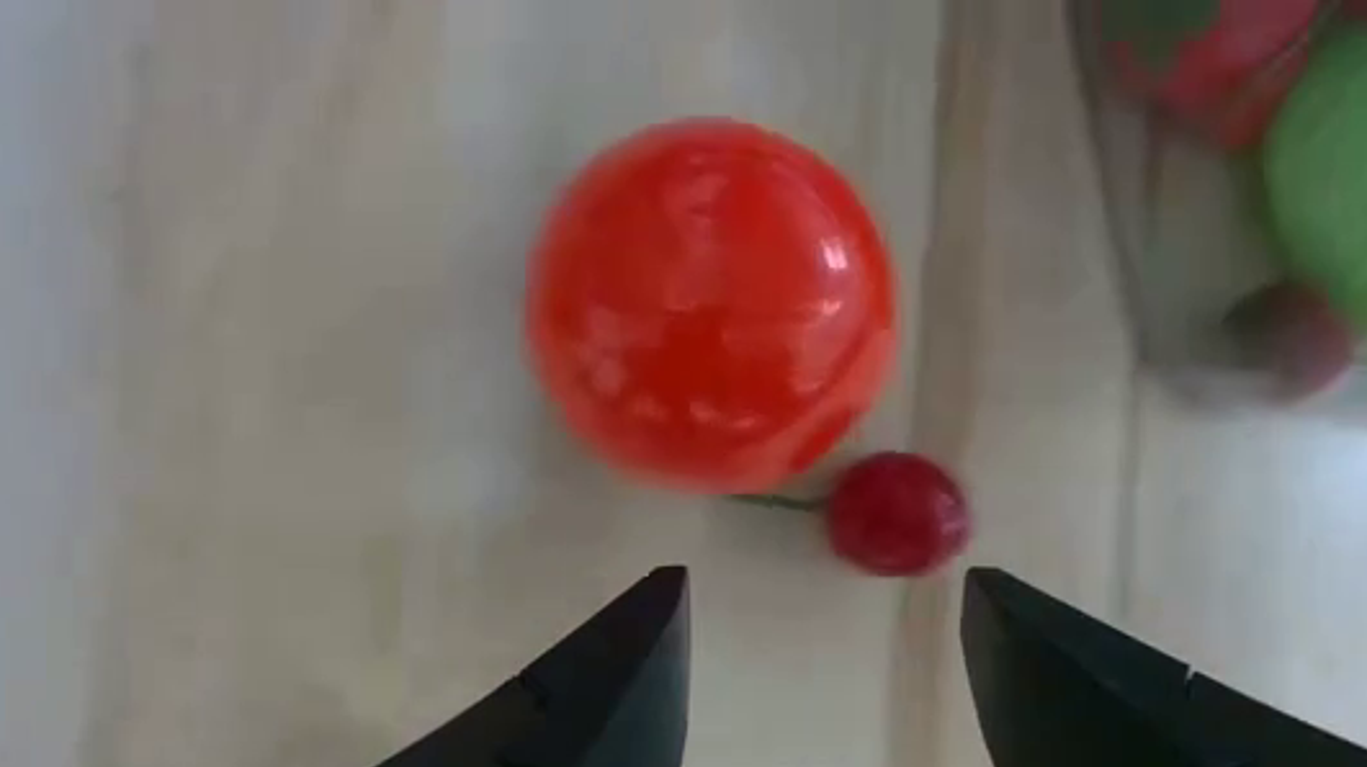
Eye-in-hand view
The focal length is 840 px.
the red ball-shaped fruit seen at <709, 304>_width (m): 0.05
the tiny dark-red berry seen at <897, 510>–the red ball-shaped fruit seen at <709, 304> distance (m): 0.05
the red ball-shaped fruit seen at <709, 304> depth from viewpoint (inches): 4
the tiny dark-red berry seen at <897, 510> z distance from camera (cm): 14
